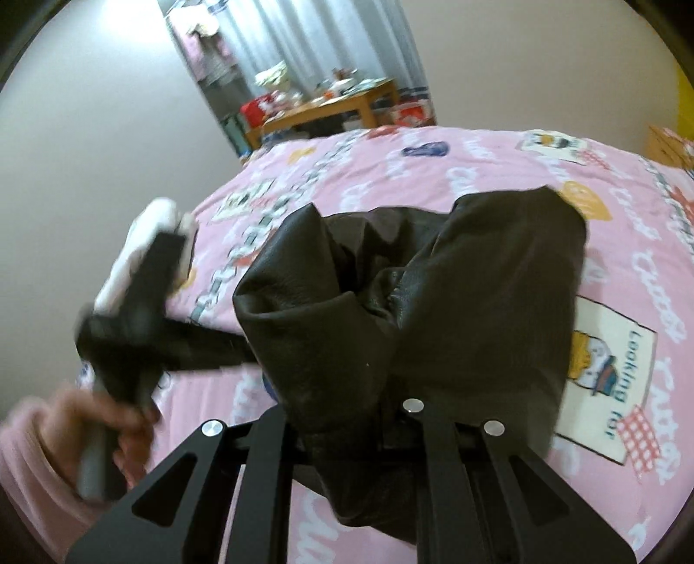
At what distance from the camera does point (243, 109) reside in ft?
5.352

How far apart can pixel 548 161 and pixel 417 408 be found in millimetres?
553

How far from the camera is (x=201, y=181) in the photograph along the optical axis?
5.080 feet

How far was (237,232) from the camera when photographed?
1.822 feet

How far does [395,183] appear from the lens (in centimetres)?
46.5

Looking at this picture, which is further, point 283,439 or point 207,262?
point 207,262

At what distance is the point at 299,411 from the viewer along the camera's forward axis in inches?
3.20

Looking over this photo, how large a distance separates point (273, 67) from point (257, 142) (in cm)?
69.4

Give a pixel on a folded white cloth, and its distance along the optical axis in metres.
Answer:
[142,243], 0.503 metres

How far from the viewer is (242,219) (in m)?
0.588

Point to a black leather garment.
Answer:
[434, 304]

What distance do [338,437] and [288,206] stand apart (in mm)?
529

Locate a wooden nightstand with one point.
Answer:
(667, 143)

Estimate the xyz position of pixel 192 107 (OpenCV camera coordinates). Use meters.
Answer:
(-1.039, -1.203, 1.272)

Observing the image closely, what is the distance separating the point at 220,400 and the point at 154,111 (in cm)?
177.5

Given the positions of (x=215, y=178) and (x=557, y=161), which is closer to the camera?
(x=557, y=161)

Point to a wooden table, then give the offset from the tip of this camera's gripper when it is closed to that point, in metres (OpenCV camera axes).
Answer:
(328, 107), offset (-0.117, -1.117, 1.230)

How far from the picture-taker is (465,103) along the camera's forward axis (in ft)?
3.329

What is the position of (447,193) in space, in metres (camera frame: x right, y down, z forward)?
(0.161, -0.153, 0.399)

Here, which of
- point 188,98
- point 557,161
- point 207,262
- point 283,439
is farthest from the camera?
point 188,98

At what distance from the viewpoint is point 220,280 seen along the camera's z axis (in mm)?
466

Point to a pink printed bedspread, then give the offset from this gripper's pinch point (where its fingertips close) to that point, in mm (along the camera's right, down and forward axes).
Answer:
(434,173), offset (158, -247, 320)
